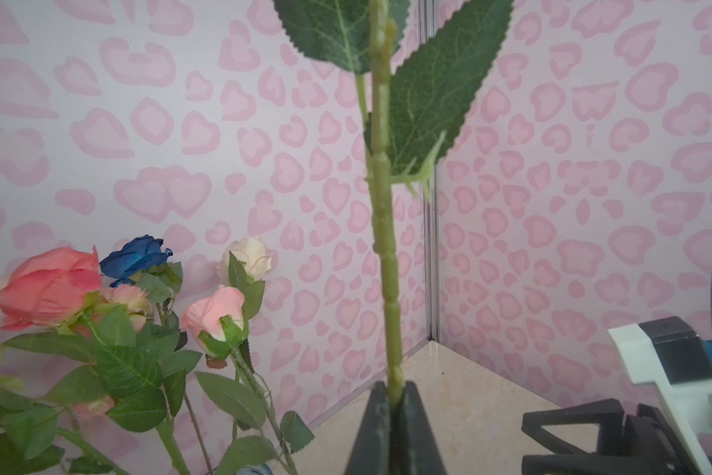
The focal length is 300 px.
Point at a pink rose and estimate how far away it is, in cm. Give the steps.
Location: (40, 297)
Opposite edges: (36, 256), (61, 323)
Size in pixels = sqrt((61 - 36)**2 + (323 - 256)**2) = 72 px
Actual size ~ 5.5 cm
Depth = focal length * actual size / size in pixels = 300 * 5.5 / 72 = 22.9 cm
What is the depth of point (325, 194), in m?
0.66
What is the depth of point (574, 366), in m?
0.70
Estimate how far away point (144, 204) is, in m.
0.45
